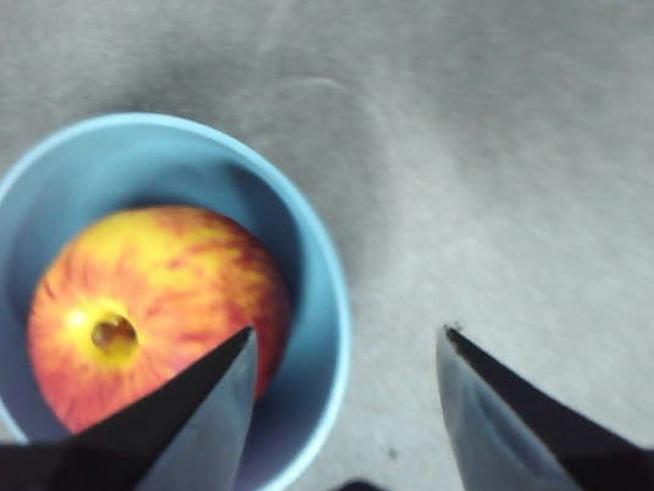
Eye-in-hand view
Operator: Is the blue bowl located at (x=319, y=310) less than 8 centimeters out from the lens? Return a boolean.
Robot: false
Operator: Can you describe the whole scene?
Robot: Seen from above, a blue bowl on the left holds a red and yellow fruit that looks like an apple. The bowl rests on a plain gray surface that is mostly empty on the right. Two dark and gray gripper fingers extend into view from the bottom, one of them overlapping the bowl.
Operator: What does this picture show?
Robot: A red and yellow apple sits inside a blue bowl on a gray surface, with two gripper fingers reaching in from the bottom edge.
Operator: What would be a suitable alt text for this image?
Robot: An apple in a blue bowl beneath an open robotic gripper.
